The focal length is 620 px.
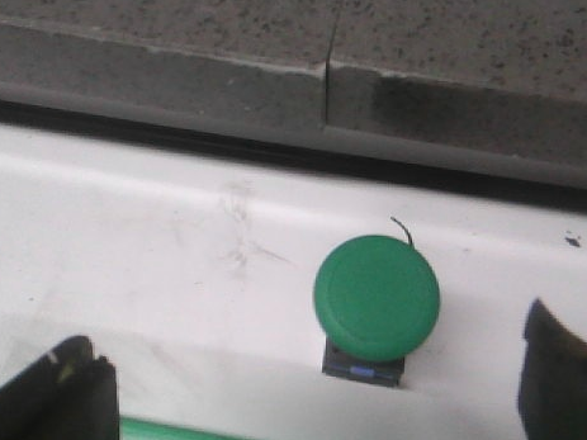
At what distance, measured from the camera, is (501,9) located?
0.205m

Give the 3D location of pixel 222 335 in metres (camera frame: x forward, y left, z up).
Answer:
(0.258, 0.029, -0.047)

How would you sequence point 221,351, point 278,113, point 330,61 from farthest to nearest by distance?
point 221,351, point 278,113, point 330,61

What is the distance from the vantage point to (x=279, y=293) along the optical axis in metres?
0.266

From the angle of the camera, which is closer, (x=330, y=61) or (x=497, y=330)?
(x=330, y=61)

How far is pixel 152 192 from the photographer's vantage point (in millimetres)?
288

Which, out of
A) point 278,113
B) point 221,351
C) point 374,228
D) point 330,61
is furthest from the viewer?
point 374,228

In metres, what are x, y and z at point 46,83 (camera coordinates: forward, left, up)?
(0.245, 0.096, 0.053)

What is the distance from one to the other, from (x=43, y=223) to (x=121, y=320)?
0.060 m

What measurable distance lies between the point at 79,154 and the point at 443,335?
18.4 centimetres

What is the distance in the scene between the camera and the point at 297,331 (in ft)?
0.843

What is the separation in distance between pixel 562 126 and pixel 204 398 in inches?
6.45

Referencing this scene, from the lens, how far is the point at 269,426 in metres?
0.240

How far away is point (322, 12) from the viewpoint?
0.207 m

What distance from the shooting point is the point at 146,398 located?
0.810ft

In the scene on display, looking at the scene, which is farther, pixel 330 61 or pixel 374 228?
pixel 374 228

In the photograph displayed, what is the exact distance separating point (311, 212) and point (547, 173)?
0.101 metres

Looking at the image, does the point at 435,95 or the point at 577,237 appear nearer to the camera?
the point at 435,95

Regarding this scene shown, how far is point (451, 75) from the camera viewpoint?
0.643ft

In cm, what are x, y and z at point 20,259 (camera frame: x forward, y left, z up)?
(27.6, 11.9, -1.7)

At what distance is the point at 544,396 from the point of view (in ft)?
0.346

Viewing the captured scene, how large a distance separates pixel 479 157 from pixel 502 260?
0.052 metres

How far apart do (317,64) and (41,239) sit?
155 millimetres
